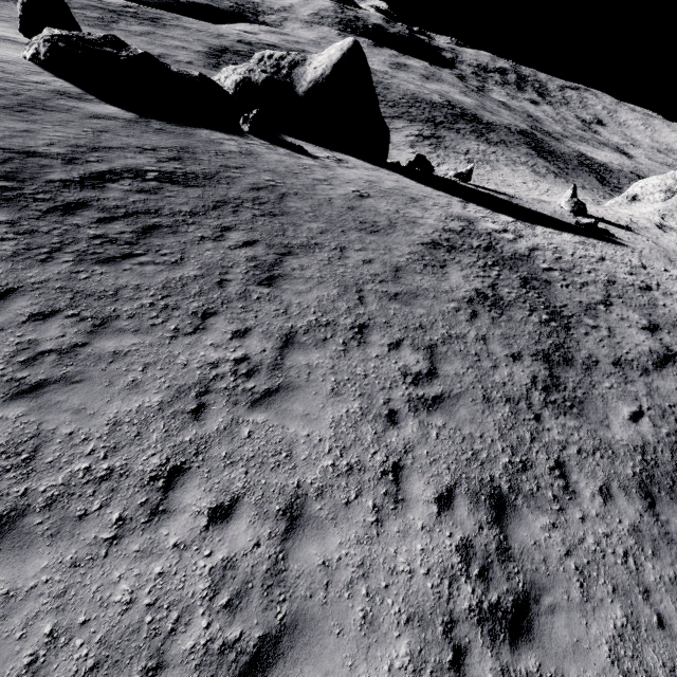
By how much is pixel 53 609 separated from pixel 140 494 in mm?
1532

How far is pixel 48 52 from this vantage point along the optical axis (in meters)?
17.2

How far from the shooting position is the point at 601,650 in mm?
5434

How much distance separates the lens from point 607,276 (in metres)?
17.1

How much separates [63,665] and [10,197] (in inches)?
449

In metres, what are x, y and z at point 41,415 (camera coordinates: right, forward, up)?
(-5.16, 5.89, -1.33)

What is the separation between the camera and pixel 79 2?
5003 centimetres

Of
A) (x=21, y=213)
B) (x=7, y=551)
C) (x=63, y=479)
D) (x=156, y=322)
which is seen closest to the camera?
(x=7, y=551)

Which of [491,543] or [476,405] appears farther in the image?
[476,405]

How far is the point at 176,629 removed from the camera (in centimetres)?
443

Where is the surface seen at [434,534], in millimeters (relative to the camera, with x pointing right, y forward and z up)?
(1721, 6086, -3528)

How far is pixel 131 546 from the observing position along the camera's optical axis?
194 inches

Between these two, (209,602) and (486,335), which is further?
(486,335)

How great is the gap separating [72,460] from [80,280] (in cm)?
472

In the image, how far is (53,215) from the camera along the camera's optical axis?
9547mm

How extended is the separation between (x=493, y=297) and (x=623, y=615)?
933 cm

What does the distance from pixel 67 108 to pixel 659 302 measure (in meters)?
28.2

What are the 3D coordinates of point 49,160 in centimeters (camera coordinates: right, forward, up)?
(-968, 1133, 596)

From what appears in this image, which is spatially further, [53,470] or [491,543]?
[491,543]

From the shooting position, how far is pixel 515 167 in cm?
5272

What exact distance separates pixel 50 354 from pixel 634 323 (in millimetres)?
19476

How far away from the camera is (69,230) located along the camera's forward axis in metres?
9.30

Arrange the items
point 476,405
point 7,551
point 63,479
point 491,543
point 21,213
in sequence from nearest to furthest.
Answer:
1. point 7,551
2. point 63,479
3. point 491,543
4. point 476,405
5. point 21,213
